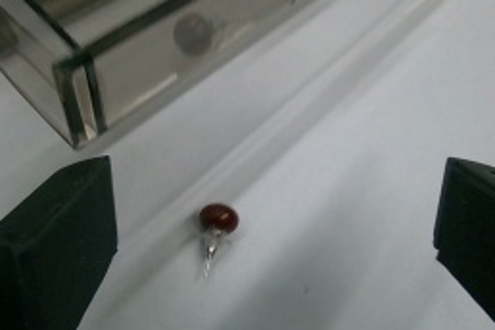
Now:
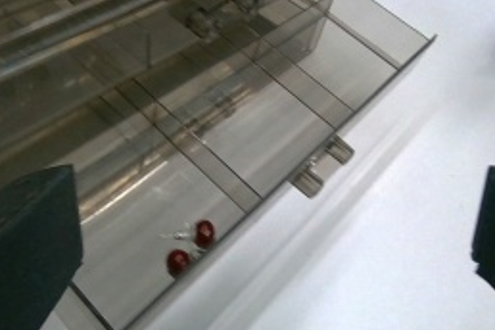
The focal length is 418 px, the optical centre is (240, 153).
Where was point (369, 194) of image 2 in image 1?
[427, 23]
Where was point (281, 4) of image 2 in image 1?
out of view
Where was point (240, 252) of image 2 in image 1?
[268, 74]
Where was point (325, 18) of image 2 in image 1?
out of view
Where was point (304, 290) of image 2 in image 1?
[350, 120]
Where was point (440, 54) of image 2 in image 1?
out of view
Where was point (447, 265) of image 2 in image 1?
out of view
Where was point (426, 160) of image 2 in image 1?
out of view
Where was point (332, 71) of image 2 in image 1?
out of view
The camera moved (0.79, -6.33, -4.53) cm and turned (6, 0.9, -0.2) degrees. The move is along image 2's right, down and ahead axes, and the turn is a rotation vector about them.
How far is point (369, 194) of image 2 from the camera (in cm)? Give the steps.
Same point in image 1: (427, 23)
Lens distortion: small
Without the rotation = (427, 23) rotated by (-6, -0.9, 0.2) degrees = (415, 71)
Disparity in y = 71 - 194 = -123 px
Pixels from centre = 71 - 153 = -82 px
Depth = (focal length · move down - pixels from centre · move ahead) / disparity = (418 · (-6.33) - (-82) · (-4.53)) / (-123) = (-2645.94 - 371.46) / (-123) = -3017.4 / (-123) = 24.5 cm
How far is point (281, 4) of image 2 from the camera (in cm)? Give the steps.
Same point in image 1: out of view, so can't triangulate
Estimated depth ≈ 22.4 cm
